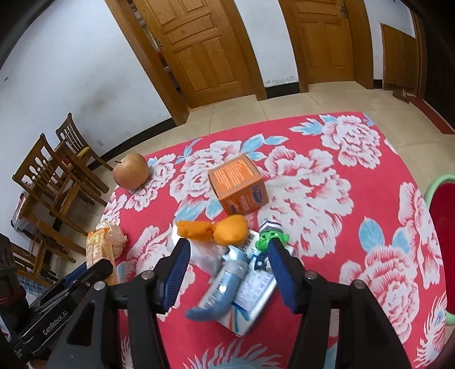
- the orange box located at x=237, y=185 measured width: 46 mm
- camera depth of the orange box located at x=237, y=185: 165 mm
